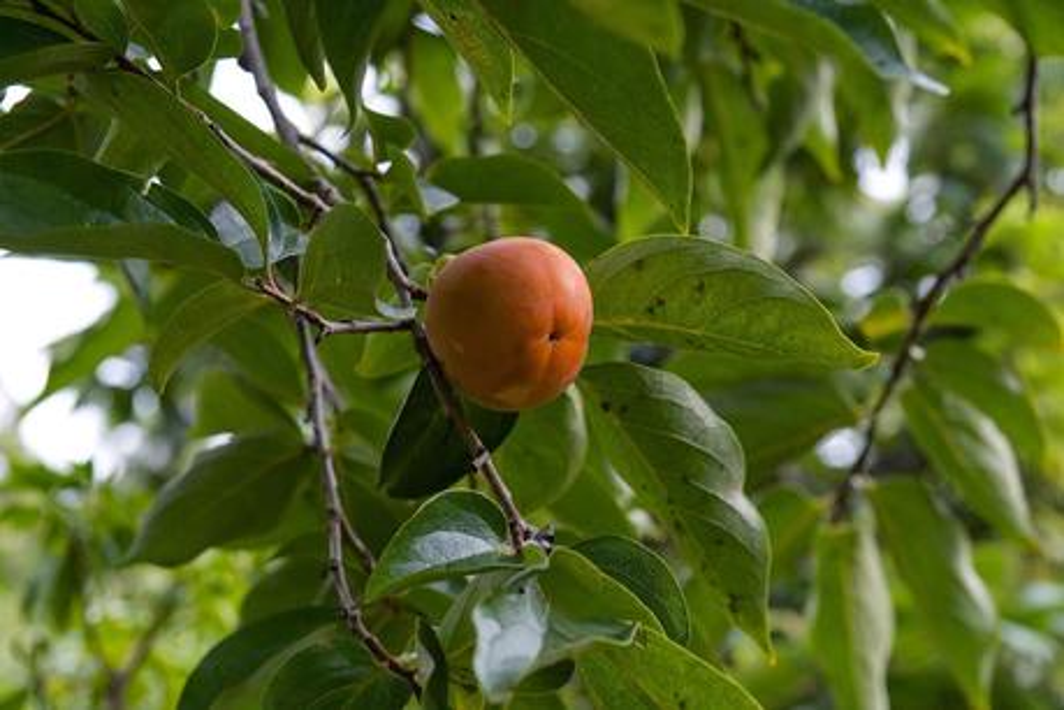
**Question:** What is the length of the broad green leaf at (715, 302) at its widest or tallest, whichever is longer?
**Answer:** approx. 12 cm

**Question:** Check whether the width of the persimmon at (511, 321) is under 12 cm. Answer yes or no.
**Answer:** yes

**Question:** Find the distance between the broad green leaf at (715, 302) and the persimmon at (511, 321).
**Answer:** approx. 10 cm

